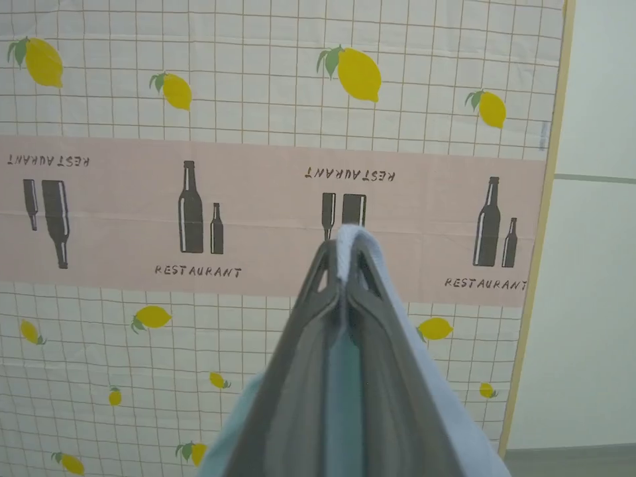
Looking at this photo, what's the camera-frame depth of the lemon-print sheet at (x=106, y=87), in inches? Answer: 22 in
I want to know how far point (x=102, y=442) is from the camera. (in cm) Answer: 73 cm
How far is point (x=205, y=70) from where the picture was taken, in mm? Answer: 560 mm
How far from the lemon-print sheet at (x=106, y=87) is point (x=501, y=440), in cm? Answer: 107 cm
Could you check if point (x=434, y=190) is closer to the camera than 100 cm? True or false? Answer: True
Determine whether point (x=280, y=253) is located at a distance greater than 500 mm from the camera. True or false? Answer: True
